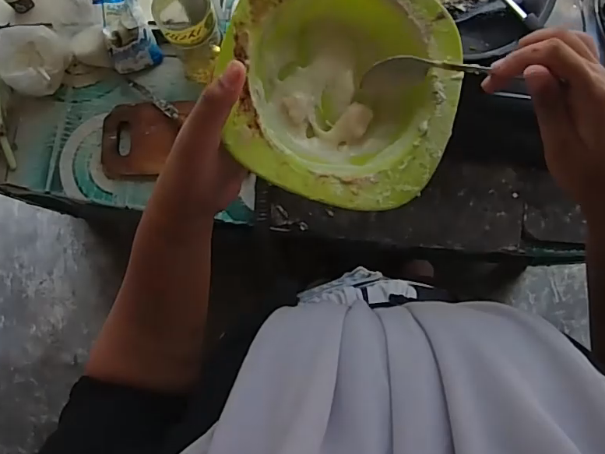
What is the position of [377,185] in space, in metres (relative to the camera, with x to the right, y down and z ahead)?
(0.051, -0.028, 0.323)

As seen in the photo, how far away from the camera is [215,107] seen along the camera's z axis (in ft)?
0.876

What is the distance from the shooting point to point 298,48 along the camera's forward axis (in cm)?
33.3

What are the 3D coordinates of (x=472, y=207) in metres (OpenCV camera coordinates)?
(0.255, -0.023, 0.692)

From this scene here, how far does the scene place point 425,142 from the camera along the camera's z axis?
13.03 inches

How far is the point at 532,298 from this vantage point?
1515mm

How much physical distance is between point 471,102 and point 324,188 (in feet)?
1.555

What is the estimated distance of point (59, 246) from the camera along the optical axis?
150.5cm

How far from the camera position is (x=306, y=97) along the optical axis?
33.7 cm

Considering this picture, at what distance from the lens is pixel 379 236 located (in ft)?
2.278

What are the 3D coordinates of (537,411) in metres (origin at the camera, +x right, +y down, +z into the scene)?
(0.109, 0.091, 0.195)

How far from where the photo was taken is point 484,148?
0.683 meters

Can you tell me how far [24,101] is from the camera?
727mm
